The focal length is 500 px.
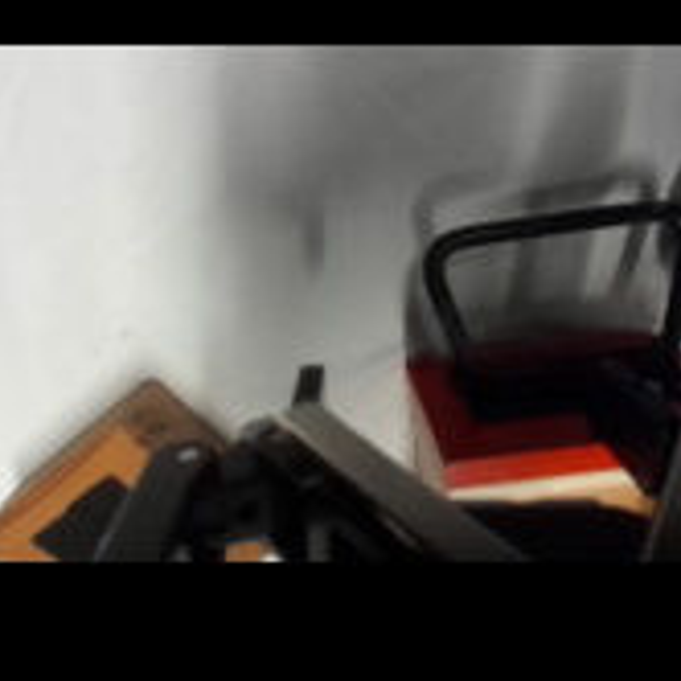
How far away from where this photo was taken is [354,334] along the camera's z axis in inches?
8.93

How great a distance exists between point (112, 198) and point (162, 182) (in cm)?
2.1

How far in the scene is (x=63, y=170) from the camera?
19.5 centimetres

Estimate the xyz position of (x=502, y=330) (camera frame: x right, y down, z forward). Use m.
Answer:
(0.075, -0.005, 0.228)

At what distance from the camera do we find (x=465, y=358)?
0.20 m

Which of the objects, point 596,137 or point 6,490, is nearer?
point 596,137

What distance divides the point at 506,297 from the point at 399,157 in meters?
0.08

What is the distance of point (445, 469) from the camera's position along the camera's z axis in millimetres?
165

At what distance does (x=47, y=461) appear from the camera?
0.789 ft

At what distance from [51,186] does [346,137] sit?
119 mm

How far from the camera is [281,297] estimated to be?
0.718 ft

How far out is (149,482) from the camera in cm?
9.6

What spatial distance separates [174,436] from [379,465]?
15.0 centimetres

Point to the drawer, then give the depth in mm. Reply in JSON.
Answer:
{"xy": [555, 428], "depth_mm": 173}

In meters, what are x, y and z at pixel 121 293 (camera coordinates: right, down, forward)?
(-0.094, -0.021, 0.216)

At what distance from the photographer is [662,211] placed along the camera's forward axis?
189 mm

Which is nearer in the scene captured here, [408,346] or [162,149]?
[162,149]

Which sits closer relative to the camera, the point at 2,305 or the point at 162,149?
the point at 162,149
